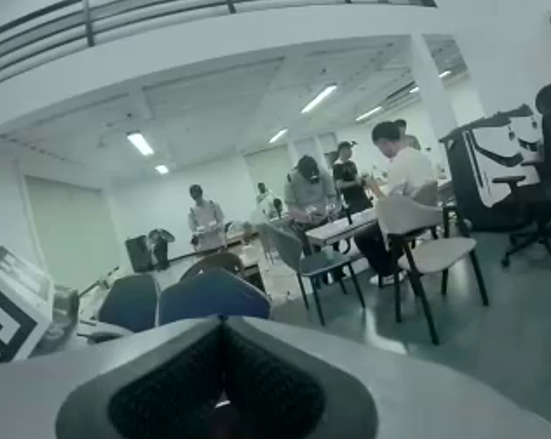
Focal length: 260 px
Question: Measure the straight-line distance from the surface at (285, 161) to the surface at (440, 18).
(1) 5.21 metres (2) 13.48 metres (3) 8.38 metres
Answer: 1

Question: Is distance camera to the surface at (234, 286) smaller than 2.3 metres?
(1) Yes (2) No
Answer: 1

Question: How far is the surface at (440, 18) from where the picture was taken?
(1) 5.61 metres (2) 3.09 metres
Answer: 2

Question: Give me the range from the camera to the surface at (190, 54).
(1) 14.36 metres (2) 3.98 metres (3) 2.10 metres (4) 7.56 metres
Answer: 3

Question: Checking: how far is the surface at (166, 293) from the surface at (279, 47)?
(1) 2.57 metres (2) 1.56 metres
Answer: 1

